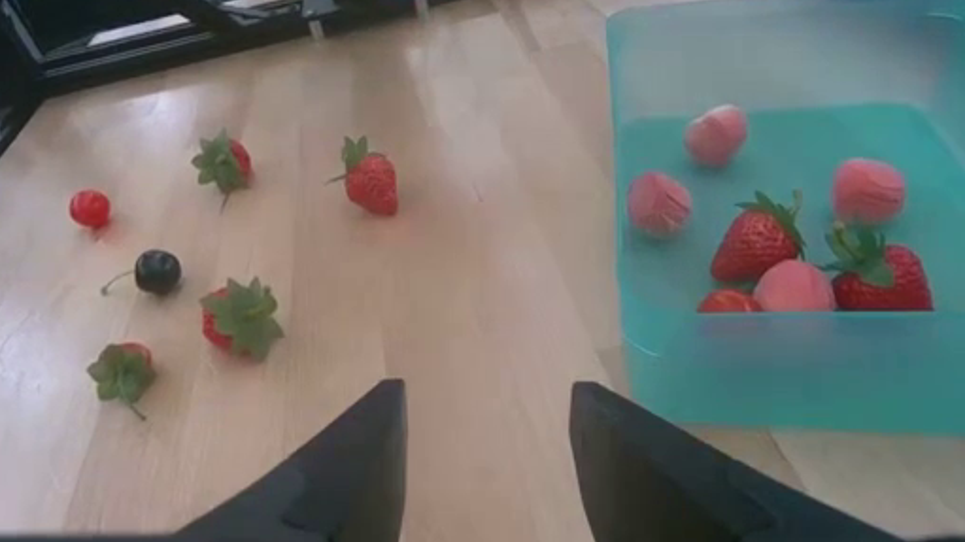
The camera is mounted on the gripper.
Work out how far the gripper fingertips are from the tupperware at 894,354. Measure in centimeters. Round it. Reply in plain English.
Right now, the tupperware at 894,354 is 15 cm from the gripper tips.
